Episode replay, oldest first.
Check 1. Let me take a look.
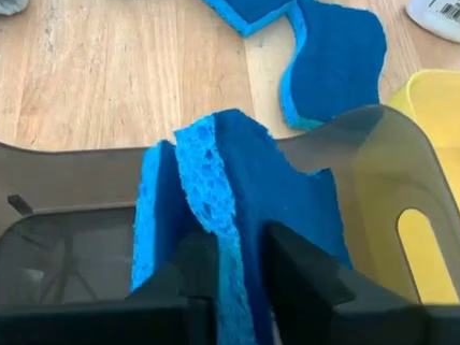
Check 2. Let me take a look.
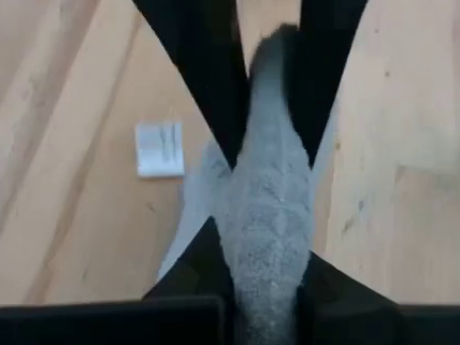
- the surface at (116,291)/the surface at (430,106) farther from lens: surface at (430,106)
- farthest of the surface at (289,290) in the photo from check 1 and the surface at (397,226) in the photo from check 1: surface at (397,226) in the photo from check 1
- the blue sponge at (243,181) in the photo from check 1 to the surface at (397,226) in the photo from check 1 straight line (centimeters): 9.6
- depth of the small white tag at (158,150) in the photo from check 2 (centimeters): 26.3
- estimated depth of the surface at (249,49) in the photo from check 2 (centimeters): 29.6
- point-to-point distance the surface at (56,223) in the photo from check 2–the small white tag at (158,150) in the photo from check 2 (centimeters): 9.0
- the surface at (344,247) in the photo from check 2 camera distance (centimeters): 24.4
